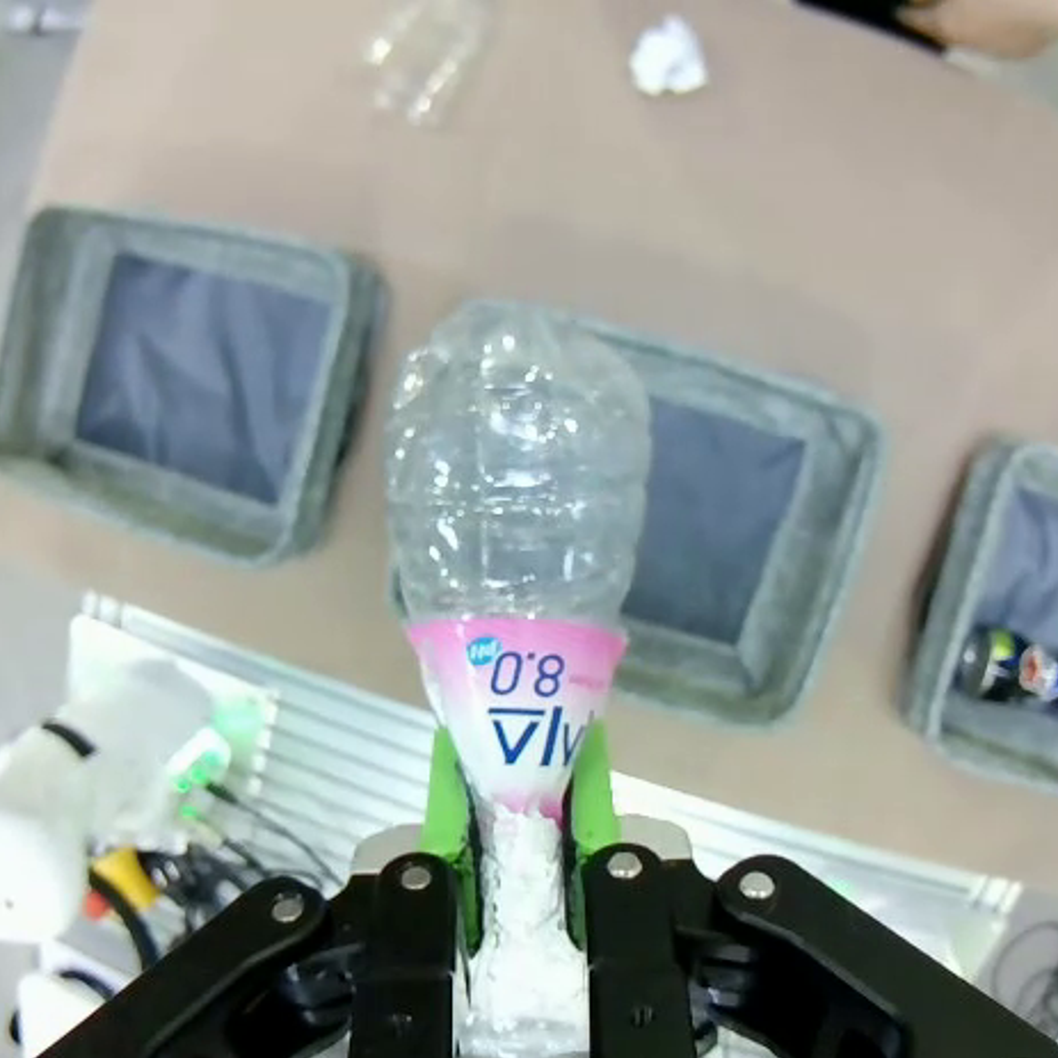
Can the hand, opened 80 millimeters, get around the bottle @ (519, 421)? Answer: Yes.
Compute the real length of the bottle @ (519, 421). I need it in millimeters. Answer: 78 millimeters.
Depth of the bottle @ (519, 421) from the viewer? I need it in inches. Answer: 5.0 inches.
